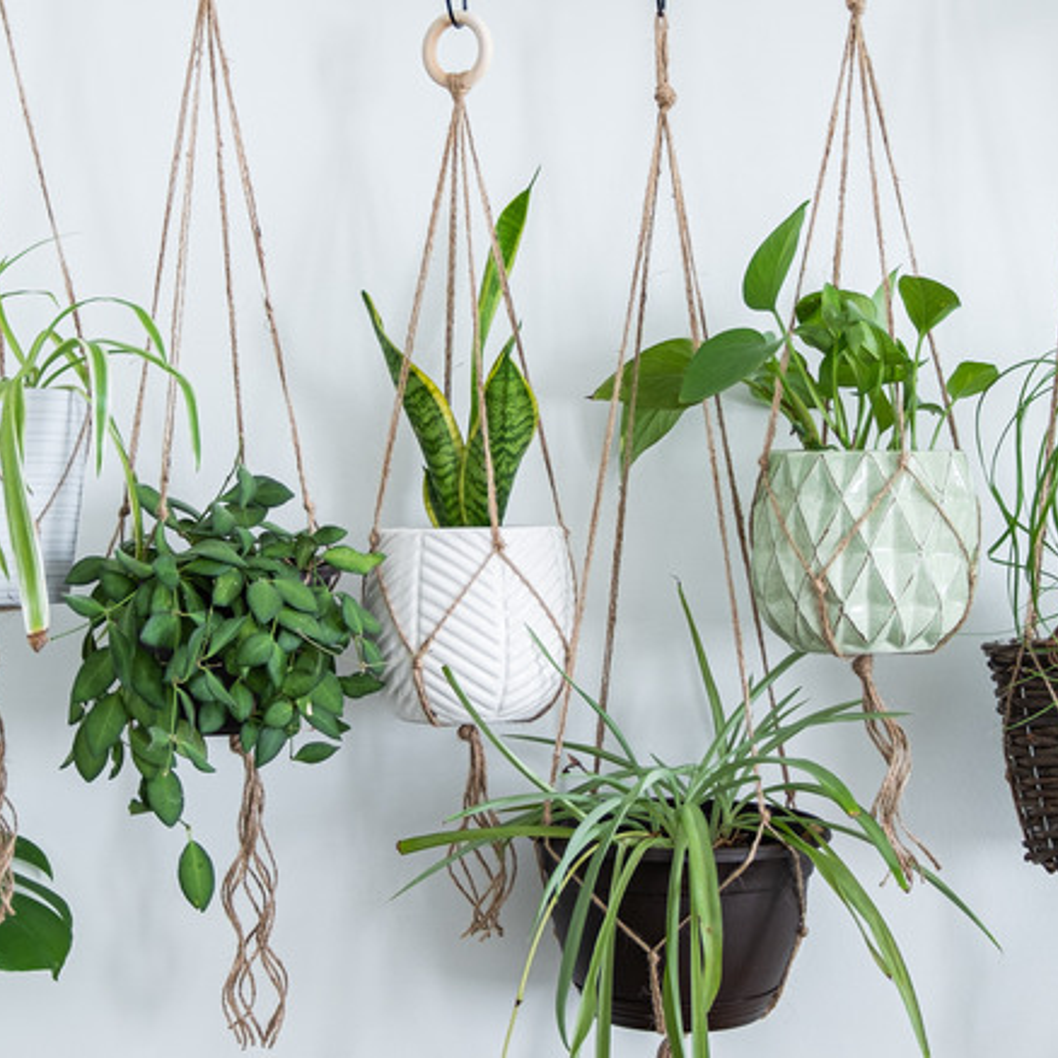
From where the picture was taken, point <904, 150> is about 1.4 m away.
The range from the camera to the dark brown pot @ <742, 943> is 1.2 m.
Comparing point <233, 66> and the mint green geometric pot @ <865, 549>, the smaller distance from the camera belongs to the mint green geometric pot @ <865, 549>.
Along the camera's viewing axis, point <525, 631> is 1.3 m out.
